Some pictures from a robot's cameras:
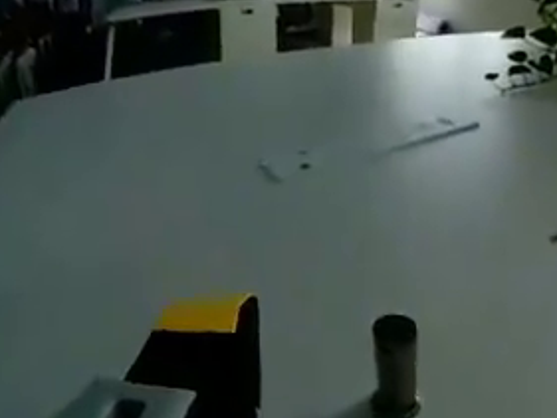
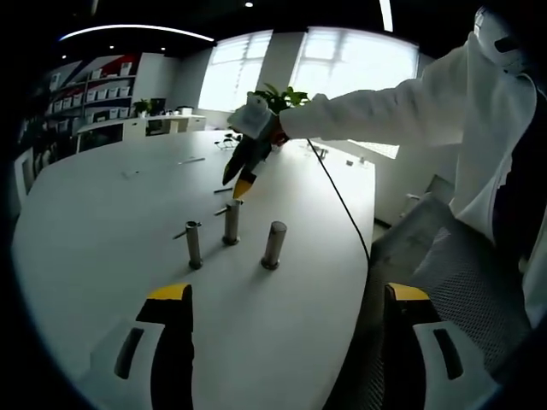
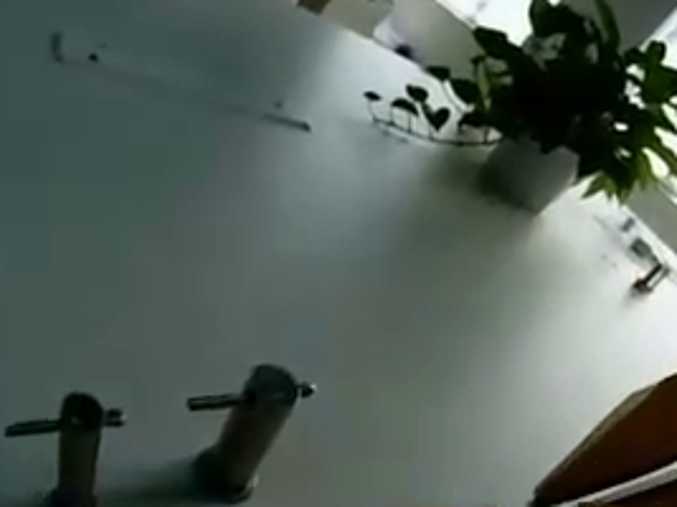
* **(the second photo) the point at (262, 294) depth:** 197 millimeters.
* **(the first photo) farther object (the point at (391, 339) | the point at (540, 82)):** The point at (540, 82).
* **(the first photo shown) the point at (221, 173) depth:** 460 millimeters.
